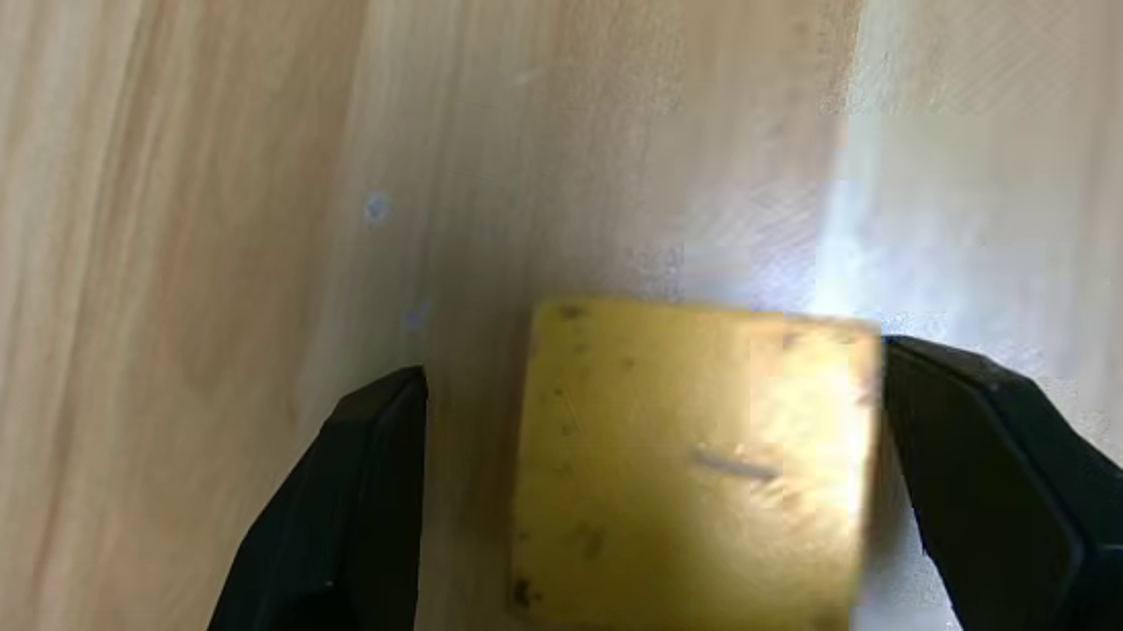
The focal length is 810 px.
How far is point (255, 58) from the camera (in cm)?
14.7
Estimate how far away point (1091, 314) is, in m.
0.133
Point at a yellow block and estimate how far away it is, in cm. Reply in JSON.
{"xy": [695, 474], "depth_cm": 10.5}
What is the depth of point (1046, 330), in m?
0.133
